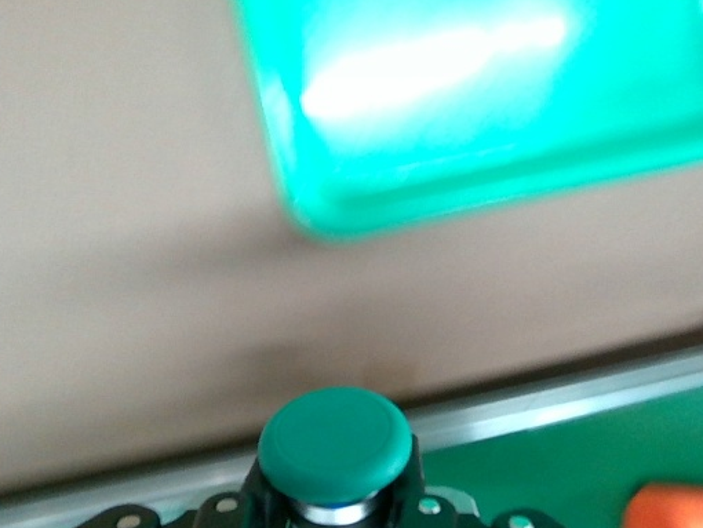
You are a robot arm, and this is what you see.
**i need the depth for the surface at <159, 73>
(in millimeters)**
~263 millimeters

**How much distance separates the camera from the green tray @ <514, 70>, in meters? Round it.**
~0.26 meters

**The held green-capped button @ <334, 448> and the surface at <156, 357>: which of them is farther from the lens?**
the surface at <156, 357>

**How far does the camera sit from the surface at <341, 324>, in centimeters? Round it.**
~29 centimeters

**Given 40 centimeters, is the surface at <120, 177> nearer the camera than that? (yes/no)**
yes

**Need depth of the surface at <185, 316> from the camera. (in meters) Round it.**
~0.29 meters

